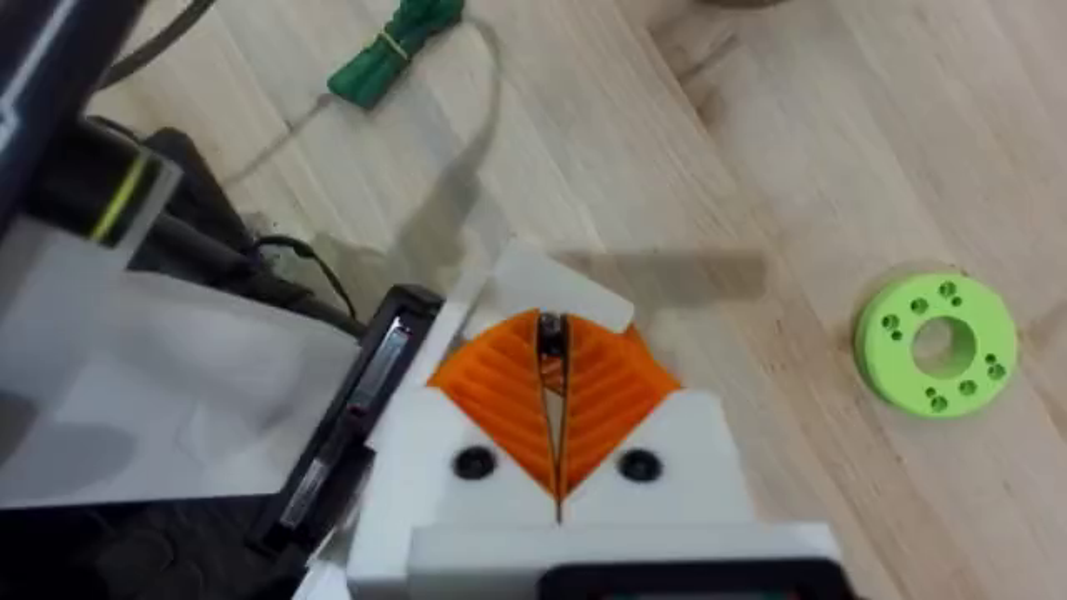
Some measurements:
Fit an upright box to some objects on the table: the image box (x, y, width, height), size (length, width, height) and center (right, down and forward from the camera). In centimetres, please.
lime green plastic ring: [854, 273, 163, 145], [9.1, 8.4, 2.1], [24.3, 2.7, 37.3] cm

